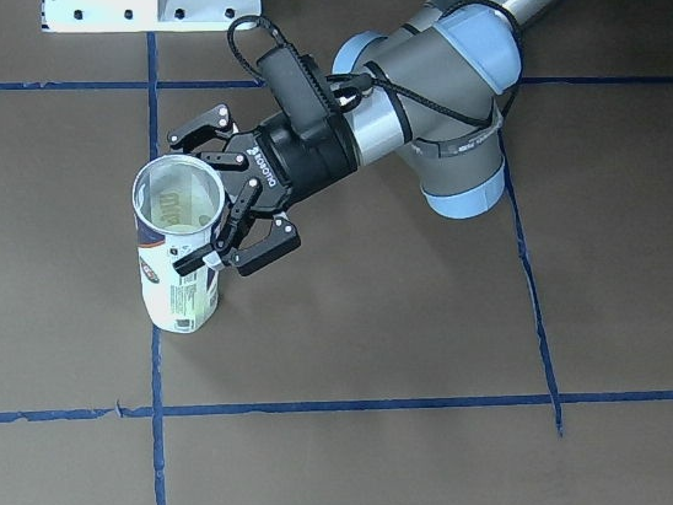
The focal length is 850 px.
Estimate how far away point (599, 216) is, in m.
0.954
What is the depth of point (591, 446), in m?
0.843
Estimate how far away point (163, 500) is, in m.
0.801
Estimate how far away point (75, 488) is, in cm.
80.3
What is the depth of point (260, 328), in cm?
87.7
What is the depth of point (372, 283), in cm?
90.6
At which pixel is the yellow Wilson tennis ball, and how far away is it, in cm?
(171, 204), 76.5 cm
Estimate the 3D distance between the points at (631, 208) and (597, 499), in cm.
34.6
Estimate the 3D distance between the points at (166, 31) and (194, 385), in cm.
45.2
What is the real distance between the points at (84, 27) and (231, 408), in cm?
50.1
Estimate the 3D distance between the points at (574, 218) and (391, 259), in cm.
22.0
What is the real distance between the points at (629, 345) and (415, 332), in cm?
22.3
